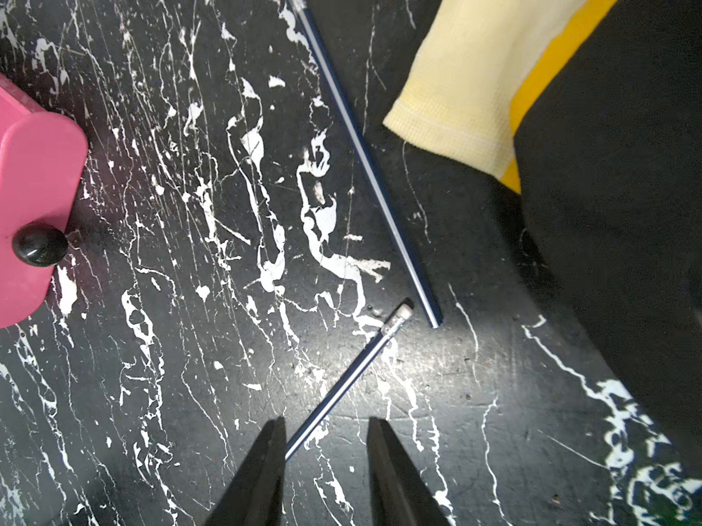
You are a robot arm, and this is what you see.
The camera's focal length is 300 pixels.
the spot at pixel [316, 358] camera range	18 centimetres
distance from camera to the spot at pixel [561, 78]	11 centimetres
larger camera distance the spot at pixel [419, 263] or the spot at pixel [657, 414]	the spot at pixel [419, 263]
dist the spot at pixel [108, 43] to the spot at pixel [357, 235]	22 centimetres
distance camera to the spot at pixel [108, 43]	19 centimetres
